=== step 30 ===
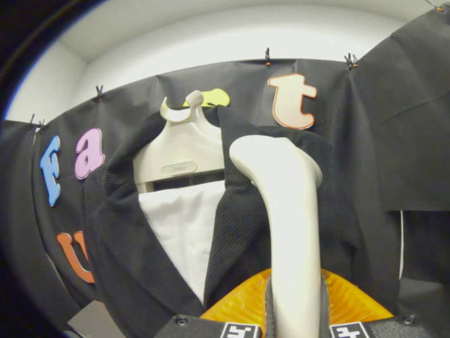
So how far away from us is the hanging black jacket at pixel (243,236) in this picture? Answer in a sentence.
Along the camera's viewing axis, the hanging black jacket at pixel (243,236) is 7.3 inches out.
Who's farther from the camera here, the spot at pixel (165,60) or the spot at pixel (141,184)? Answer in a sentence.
Seen from the camera, of the spot at pixel (165,60) and the spot at pixel (141,184) the further one is the spot at pixel (165,60).
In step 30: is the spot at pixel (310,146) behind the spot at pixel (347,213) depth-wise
Yes
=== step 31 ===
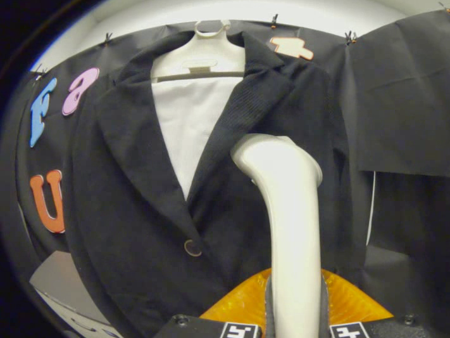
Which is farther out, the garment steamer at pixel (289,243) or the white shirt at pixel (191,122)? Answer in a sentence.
Between the garment steamer at pixel (289,243) and the white shirt at pixel (191,122), the one lying at greater depth is the white shirt.
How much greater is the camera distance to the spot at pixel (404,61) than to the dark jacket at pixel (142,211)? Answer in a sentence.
The distance from the camera to the spot at pixel (404,61) exceeds that to the dark jacket at pixel (142,211) by 6.6 inches.
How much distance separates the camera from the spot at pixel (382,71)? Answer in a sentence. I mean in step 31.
The spot at pixel (382,71) has a depth from the camera of 19.2 inches.
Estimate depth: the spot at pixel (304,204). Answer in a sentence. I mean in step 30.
Relative to the camera, the spot at pixel (304,204) sits at a depth of 4.6 inches.
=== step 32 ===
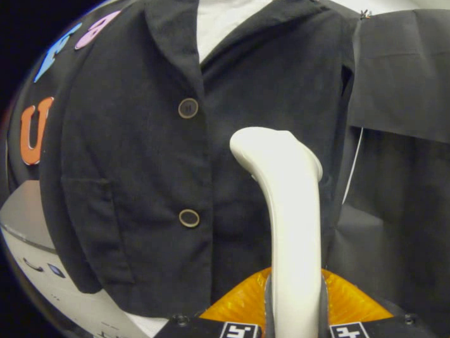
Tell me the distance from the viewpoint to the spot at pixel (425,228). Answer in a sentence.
From where the picture was taken, the spot at pixel (425,228) is about 13.6 inches away.
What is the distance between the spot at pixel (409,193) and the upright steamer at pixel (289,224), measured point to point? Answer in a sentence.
The distance separating the spot at pixel (409,193) and the upright steamer at pixel (289,224) is roughly 23.9 inches.
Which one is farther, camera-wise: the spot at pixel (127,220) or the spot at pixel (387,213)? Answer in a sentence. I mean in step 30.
Looking at the spot at pixel (127,220) and the spot at pixel (387,213), the one further back is the spot at pixel (387,213).
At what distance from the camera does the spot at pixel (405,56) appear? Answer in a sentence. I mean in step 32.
Measured from the camera, the spot at pixel (405,56) is 14.6 inches away.
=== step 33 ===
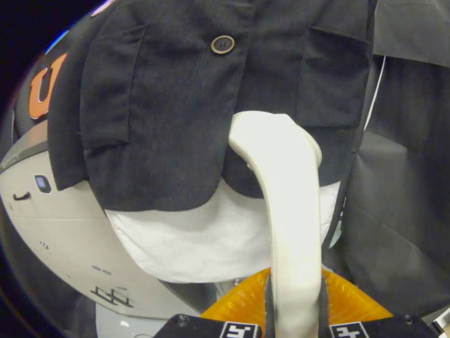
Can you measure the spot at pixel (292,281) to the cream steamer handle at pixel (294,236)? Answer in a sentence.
The Euclidean distance from the spot at pixel (292,281) to the cream steamer handle at pixel (294,236) measures 1.2 inches.
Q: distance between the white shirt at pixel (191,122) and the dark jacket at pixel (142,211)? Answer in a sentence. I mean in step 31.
The actual distance between the white shirt at pixel (191,122) and the dark jacket at pixel (142,211) is close to 4.9 inches.
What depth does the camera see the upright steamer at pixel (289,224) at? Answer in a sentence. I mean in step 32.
Relative to the camera, the upright steamer at pixel (289,224) sits at a depth of 4.5 inches.
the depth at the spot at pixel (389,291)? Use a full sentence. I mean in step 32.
The camera's distance to the spot at pixel (389,291) comes out to 16.2 inches.
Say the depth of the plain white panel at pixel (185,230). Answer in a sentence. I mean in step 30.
The distance between the lens and the plain white panel at pixel (185,230) is 8.7 inches.
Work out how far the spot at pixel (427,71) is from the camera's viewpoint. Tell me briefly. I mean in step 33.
The depth of the spot at pixel (427,71) is 10.5 inches.
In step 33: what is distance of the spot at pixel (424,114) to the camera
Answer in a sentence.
The range from the camera to the spot at pixel (424,114) is 12.4 inches.
